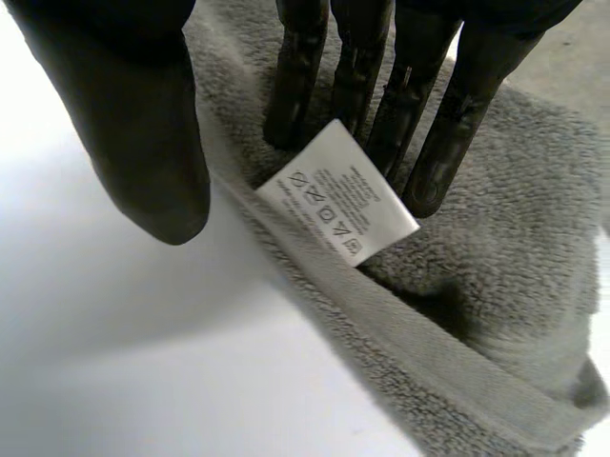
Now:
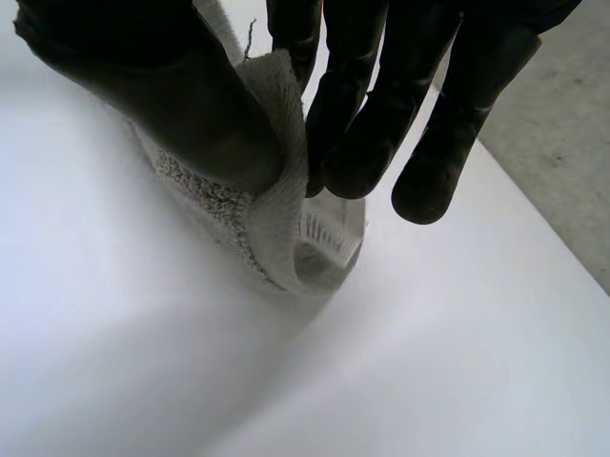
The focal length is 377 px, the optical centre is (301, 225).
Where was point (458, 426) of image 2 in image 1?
out of view
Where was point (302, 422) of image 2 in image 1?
out of view
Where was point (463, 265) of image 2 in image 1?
out of view
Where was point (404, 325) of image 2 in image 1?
out of view
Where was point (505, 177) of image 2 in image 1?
out of view
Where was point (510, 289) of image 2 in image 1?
out of view
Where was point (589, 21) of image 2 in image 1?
out of view
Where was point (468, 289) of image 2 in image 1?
out of view
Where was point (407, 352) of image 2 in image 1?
out of view
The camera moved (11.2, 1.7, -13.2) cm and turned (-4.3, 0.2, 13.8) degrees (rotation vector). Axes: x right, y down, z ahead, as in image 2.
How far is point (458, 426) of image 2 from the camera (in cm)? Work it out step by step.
In image 1: out of view, so can't triangulate
Estimated depth ≈ 32.9 cm
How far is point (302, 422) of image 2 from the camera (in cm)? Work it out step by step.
In image 1: out of view, so can't triangulate
Estimated depth ≈ 28.3 cm
